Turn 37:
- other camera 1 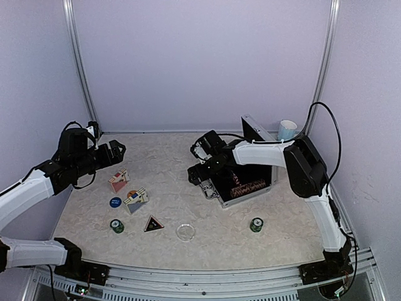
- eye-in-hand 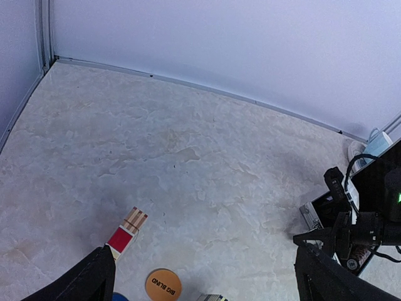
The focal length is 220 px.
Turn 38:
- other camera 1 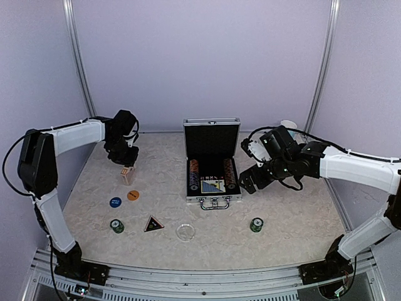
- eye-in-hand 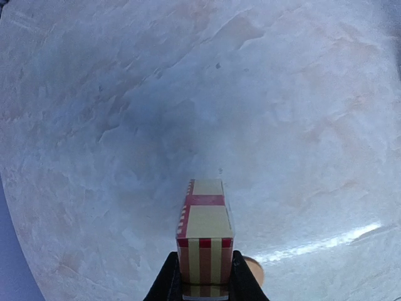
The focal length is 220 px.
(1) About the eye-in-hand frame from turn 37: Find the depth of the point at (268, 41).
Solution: about 17.7 inches
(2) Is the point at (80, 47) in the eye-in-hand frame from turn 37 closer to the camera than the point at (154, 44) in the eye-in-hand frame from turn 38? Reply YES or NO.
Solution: NO
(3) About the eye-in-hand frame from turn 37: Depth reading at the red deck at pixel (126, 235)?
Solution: about 8.7 inches
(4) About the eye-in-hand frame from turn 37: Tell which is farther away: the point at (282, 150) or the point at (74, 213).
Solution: the point at (282, 150)
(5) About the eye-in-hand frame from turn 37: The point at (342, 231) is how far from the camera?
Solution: about 11.0 inches
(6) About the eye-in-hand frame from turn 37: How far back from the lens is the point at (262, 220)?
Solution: about 14.5 inches
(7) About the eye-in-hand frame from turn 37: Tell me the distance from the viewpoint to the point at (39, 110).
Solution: about 13.1 inches
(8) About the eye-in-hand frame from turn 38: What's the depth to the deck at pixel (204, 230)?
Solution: about 3.0 inches
